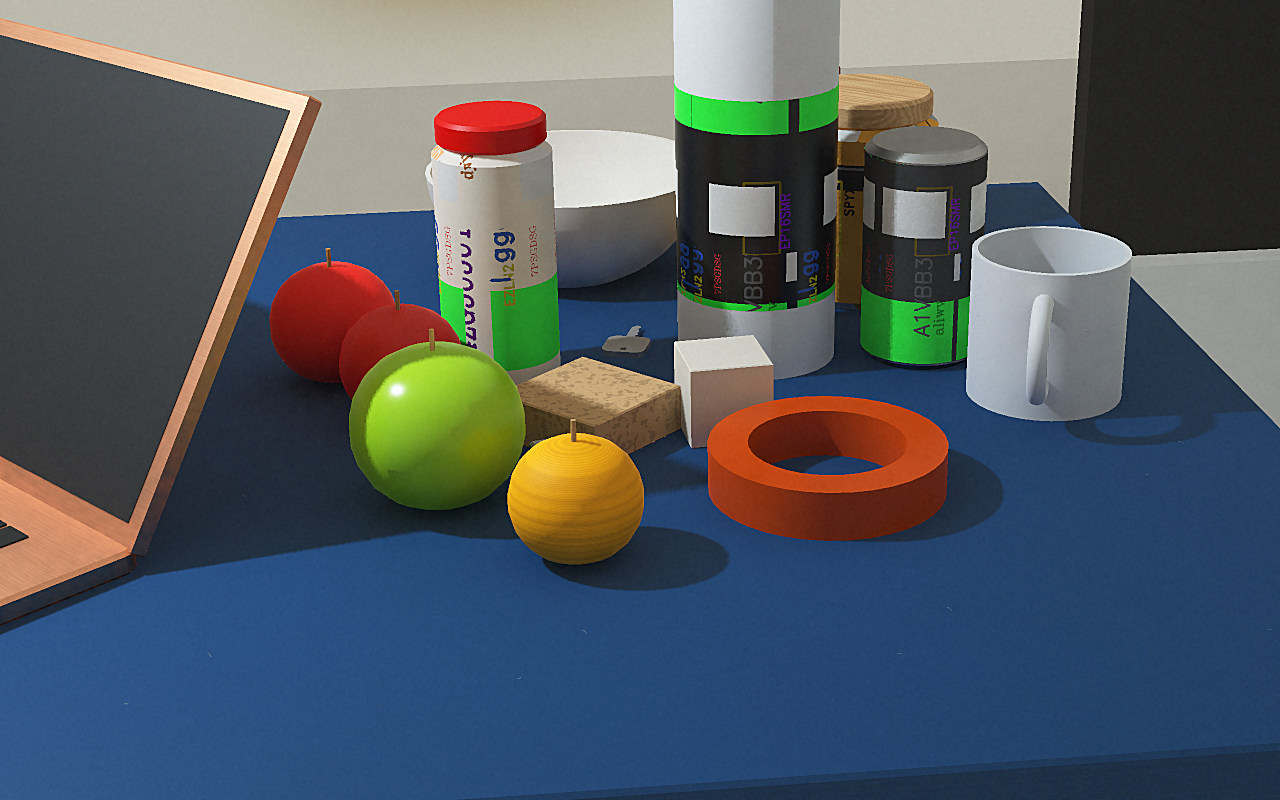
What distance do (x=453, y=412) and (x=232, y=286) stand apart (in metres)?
0.113

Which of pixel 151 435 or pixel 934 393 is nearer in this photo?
pixel 151 435

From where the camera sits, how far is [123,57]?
988 mm

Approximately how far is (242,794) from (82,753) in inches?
2.85

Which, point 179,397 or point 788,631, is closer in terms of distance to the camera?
point 788,631

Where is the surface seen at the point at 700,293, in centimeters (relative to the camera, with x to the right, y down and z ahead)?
(3.3, -5.8, 108.2)

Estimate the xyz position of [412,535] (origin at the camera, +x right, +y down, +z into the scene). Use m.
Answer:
(-0.105, 0.062, 0.920)

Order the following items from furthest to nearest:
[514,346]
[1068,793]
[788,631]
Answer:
[514,346] → [788,631] → [1068,793]

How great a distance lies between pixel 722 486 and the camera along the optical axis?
930 mm

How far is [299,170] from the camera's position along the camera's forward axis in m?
4.805

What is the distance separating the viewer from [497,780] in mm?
731

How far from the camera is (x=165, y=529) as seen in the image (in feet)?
3.055

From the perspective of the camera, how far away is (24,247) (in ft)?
3.269

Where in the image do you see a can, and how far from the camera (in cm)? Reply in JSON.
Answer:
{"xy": [920, 244], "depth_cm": 106.4}

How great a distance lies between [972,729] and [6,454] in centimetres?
48.7

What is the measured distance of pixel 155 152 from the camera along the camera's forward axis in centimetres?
95.1

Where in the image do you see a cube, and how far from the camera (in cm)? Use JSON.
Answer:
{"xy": [719, 381], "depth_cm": 99.3}

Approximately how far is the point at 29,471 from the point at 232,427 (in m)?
0.125

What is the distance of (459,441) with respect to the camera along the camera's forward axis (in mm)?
903
